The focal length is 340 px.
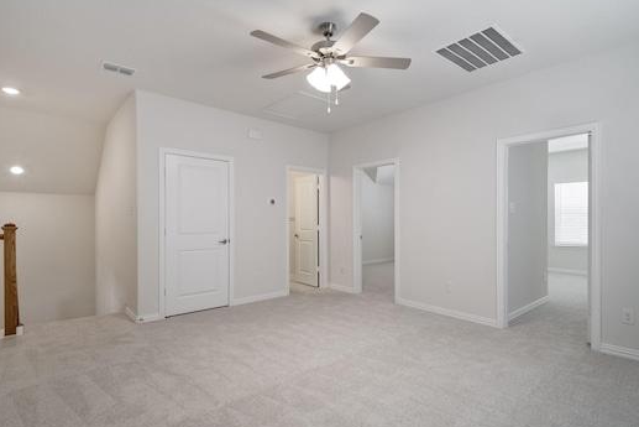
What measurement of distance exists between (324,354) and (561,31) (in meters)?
3.35

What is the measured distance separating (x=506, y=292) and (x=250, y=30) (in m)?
3.66

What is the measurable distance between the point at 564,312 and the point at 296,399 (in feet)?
12.7

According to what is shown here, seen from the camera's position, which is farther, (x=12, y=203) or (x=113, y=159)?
(x=12, y=203)

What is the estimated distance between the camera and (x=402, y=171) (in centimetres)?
479

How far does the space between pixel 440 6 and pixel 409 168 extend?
240cm

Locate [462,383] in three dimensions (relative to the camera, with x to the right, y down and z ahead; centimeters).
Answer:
(106, 126, 239)

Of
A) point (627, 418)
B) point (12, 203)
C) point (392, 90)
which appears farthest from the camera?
point (12, 203)

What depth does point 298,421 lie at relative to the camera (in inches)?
77.2

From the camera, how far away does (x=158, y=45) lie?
3.12 meters

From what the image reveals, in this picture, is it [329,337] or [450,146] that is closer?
[329,337]

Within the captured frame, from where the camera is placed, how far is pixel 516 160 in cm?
407

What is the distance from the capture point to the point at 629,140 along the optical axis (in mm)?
2894

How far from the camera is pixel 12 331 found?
366 centimetres

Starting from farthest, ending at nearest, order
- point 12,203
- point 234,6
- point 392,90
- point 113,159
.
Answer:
point 12,203 → point 113,159 → point 392,90 → point 234,6

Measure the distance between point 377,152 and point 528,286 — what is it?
110 inches

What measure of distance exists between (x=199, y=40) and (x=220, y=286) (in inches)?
120

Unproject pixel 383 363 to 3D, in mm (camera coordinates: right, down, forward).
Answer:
(545, 1264, 2758)

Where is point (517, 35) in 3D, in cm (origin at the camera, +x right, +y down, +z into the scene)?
(165, -147, 284)

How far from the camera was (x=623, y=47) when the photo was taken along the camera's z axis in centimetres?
296

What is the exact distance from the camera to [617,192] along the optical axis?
9.63 ft

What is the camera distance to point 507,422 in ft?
6.24

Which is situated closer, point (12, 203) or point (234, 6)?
point (234, 6)
